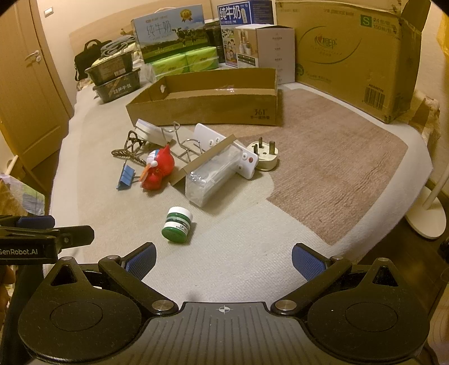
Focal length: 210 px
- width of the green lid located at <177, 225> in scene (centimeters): 3.1
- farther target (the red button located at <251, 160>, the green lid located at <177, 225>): red button
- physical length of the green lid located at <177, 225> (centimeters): 4.3
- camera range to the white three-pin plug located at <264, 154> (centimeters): 30.8
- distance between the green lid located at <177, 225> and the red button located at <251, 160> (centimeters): 13.5
